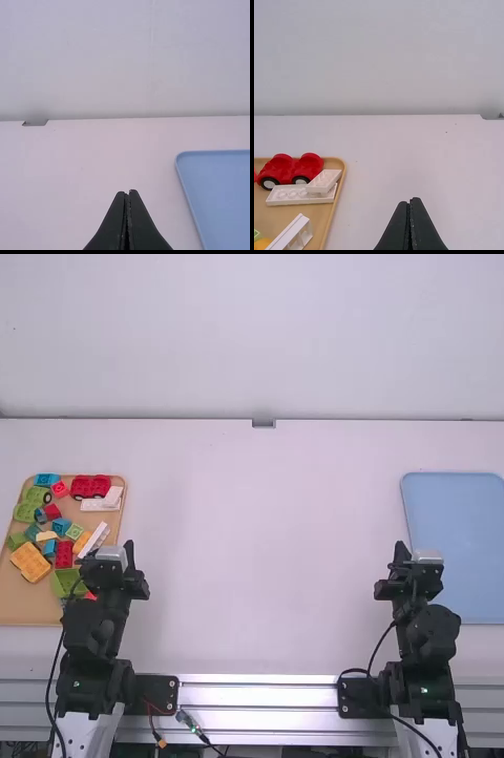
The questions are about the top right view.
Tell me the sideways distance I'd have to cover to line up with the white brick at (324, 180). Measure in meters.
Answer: About 0.132 m to the left, I think.
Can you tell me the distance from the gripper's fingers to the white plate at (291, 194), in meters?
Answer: roughly 0.286 m
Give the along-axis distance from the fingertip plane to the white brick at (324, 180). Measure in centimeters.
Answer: Looks like 19.7 cm.
